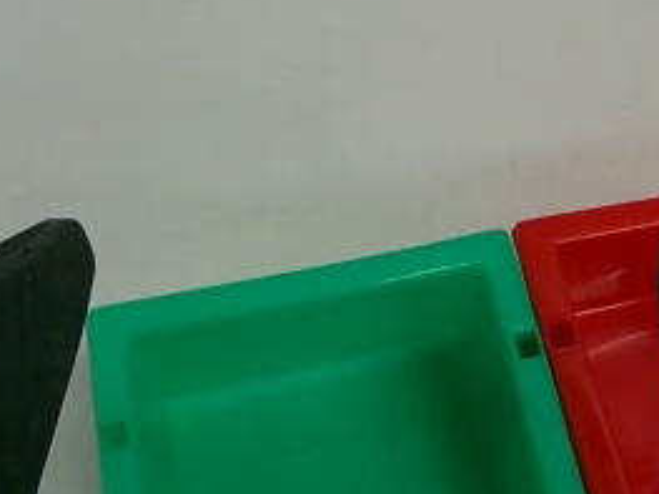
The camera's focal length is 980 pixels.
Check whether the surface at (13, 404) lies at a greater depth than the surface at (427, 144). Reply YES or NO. NO.
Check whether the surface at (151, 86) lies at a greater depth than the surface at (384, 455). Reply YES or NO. YES.
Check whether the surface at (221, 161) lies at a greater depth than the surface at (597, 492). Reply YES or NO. YES.
